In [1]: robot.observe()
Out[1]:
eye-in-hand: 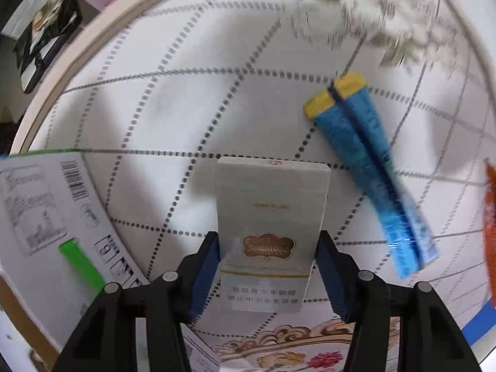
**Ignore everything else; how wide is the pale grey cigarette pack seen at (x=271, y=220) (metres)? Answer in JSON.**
{"estimate_m": 0.05}

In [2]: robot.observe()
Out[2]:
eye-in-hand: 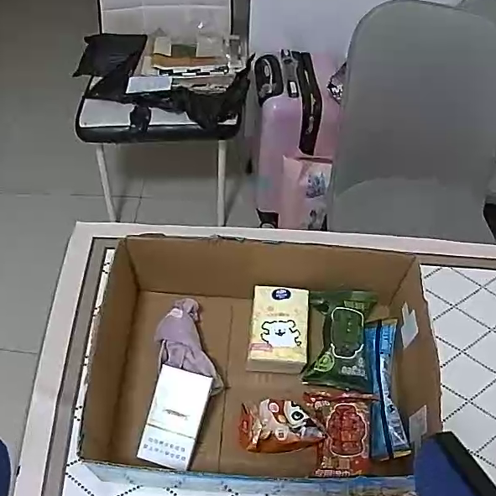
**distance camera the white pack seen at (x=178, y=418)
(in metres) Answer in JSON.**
{"estimate_m": 0.52}

